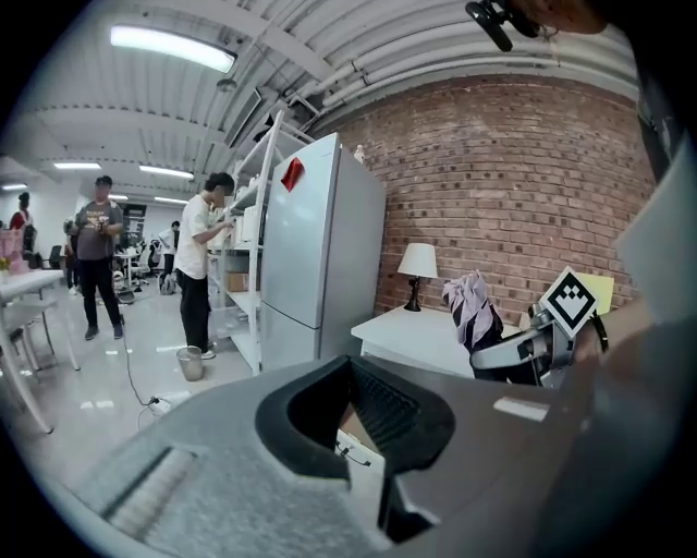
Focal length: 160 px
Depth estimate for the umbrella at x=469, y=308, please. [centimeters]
About 21.3 centimeters.
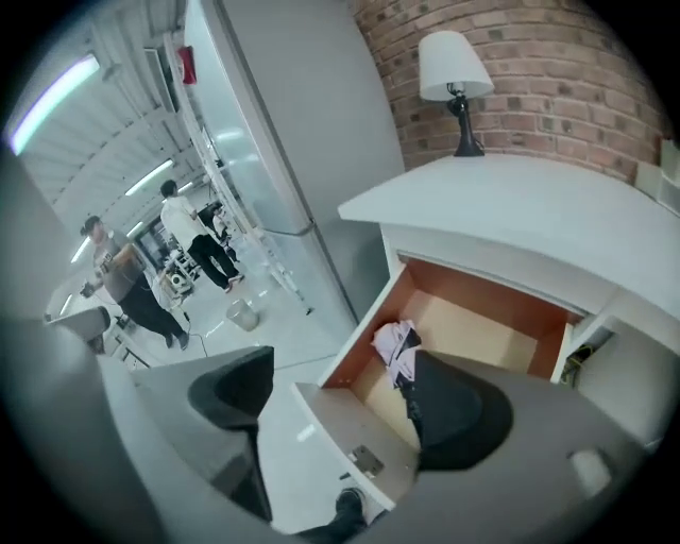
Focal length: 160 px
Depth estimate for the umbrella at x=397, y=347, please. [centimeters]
About 24.0 centimeters.
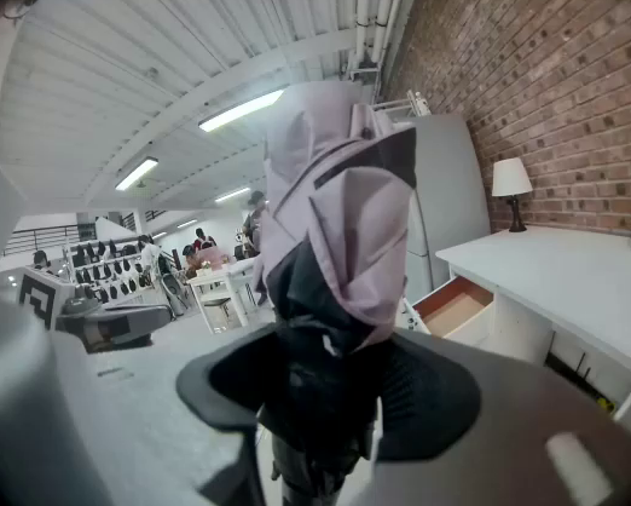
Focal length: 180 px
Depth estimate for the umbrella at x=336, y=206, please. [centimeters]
About 5.7 centimeters.
